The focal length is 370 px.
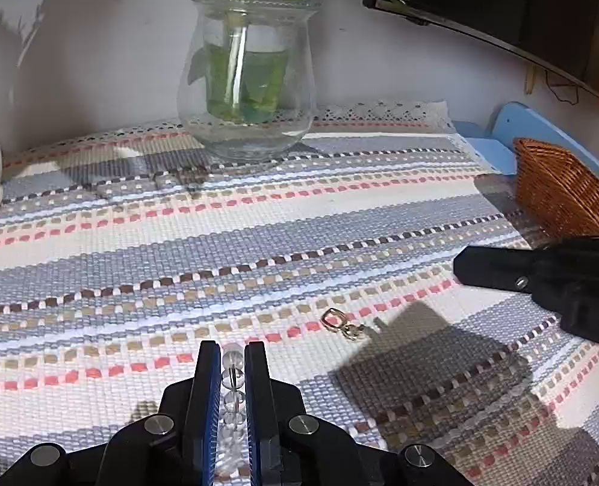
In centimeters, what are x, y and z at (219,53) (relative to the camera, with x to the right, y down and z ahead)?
(-6.0, -15.6, 27.1)

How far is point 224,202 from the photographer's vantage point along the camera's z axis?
0.29 metres

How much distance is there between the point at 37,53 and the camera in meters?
0.26

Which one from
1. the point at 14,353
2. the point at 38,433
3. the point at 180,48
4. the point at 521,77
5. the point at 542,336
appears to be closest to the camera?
the point at 38,433

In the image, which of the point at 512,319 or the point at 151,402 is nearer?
the point at 151,402

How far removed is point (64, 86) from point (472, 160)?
1.611 feet

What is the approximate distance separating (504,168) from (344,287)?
36.6 centimetres

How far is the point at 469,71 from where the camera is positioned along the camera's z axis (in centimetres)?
50.0

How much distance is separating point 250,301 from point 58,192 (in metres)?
0.20

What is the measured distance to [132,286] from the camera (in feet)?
0.70

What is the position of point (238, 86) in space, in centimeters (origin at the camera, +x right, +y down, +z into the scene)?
(-4.7, -13.1, 28.9)

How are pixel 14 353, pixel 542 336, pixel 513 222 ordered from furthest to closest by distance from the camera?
pixel 513 222 → pixel 542 336 → pixel 14 353

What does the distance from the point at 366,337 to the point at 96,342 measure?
0.16m

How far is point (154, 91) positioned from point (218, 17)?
0.14m

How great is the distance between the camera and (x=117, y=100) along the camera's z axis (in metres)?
0.33

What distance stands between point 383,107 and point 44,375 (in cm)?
48.1

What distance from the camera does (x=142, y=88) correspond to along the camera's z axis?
0.34 m

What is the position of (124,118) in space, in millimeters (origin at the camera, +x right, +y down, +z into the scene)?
(-182, -136, 350)

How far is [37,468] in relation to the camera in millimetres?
47

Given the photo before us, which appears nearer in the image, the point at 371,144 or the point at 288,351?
the point at 288,351

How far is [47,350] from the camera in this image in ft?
0.55

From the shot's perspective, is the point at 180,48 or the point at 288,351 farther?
the point at 180,48

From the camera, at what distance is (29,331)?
0.17 meters
